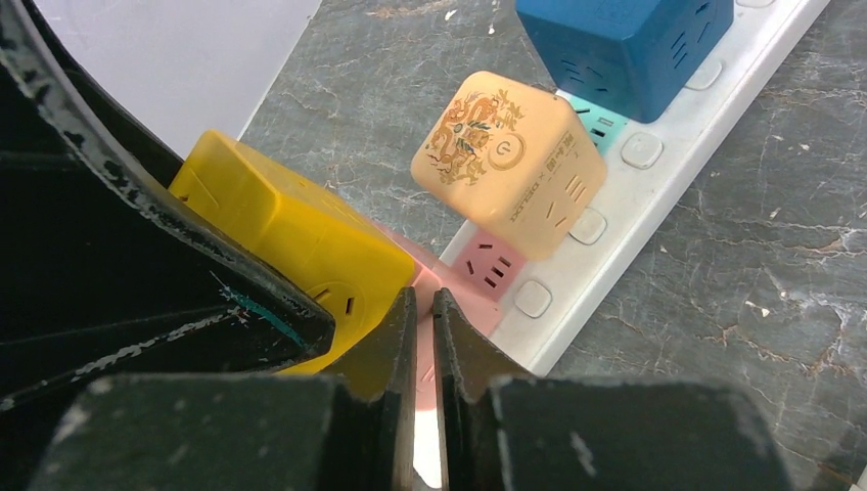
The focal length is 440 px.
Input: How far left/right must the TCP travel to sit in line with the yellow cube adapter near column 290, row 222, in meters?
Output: left 0.033
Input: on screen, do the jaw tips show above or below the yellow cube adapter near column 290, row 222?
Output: below
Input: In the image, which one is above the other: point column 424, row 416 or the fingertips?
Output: the fingertips
